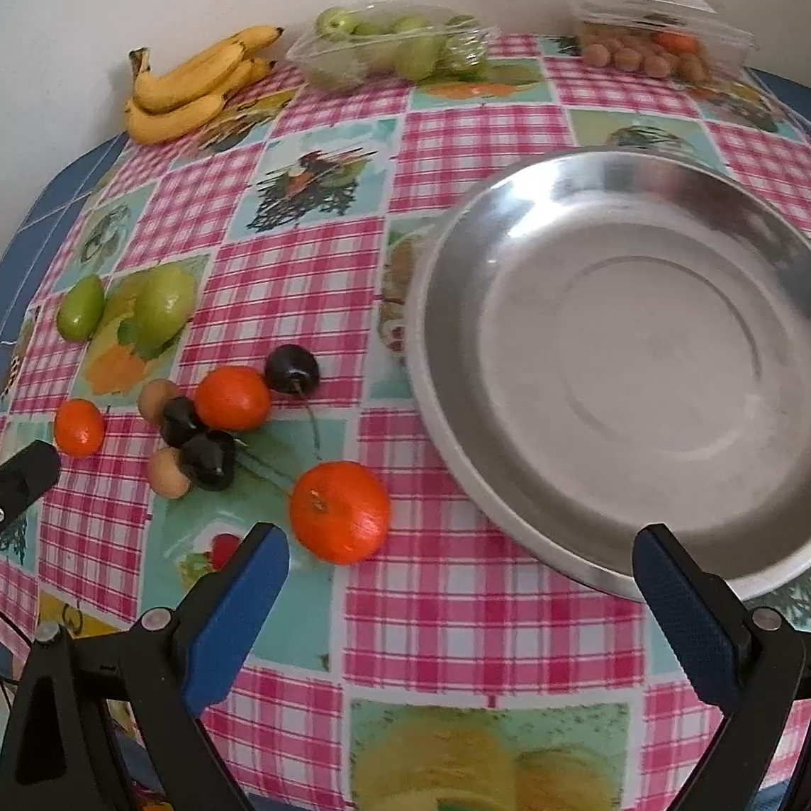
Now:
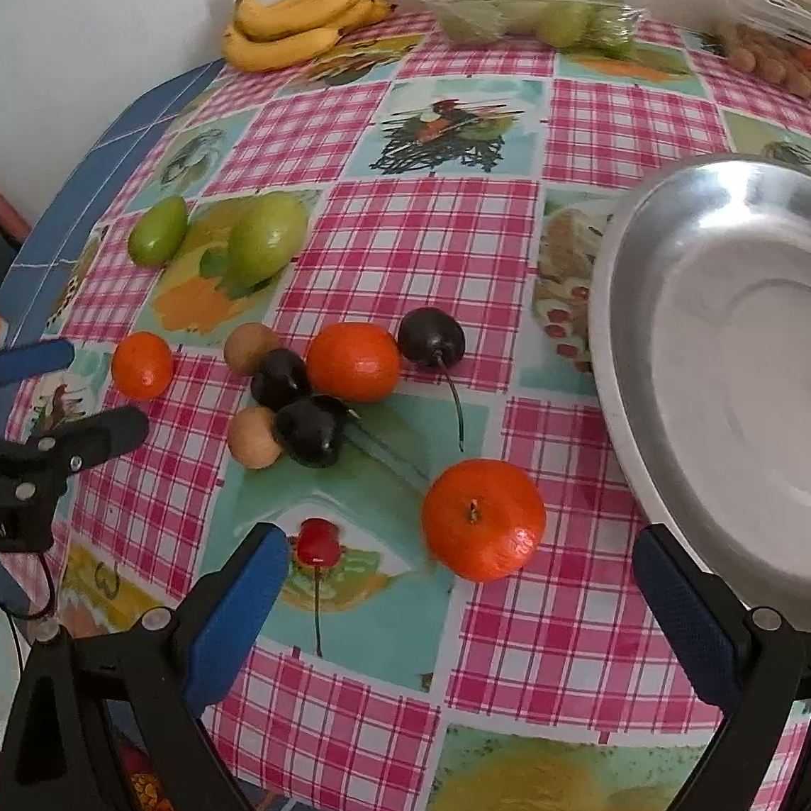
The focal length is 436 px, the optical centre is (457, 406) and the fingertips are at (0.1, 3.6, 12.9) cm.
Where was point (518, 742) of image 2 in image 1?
[413, 711]
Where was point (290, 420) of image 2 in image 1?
[192, 454]
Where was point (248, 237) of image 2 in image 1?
[149, 307]
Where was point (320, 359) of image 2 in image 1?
[204, 400]
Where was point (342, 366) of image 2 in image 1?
[219, 403]
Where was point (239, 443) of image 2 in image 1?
[155, 479]
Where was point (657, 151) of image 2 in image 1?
[497, 163]
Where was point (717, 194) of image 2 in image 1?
[539, 192]
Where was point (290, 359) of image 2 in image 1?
[186, 405]
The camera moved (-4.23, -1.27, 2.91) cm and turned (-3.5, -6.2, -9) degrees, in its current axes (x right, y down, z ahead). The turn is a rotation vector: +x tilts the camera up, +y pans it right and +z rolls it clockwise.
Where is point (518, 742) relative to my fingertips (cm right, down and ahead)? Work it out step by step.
Match in image 1: (413, 711)
Lens distortion: too large to triangulate
Depth by eye ≈ 12.5 cm
Right of the camera ≈ 2.3 cm
Down from the camera ≈ 12.5 cm
From the fingertips = (right, down, depth) - fingertips = (2.3, 12.5, 12.5) - (0.1, 3.6, 12.9) = (2.2, 8.9, -0.4) cm
Between the fingers? no
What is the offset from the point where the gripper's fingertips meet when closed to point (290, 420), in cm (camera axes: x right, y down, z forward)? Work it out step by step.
Match in image 1: (192, 454)
Lens distortion: too large to triangulate
Depth by eye ≈ 16.1 cm
Right of the camera ≈ -6.5 cm
Down from the camera ≈ 0.5 cm
From the fingertips = (right, down, depth) - fingertips = (-6.5, 0.5, 16.1) - (0.1, 3.6, 12.9) = (-6.6, -3.1, 3.2) cm
Between the fingers? no
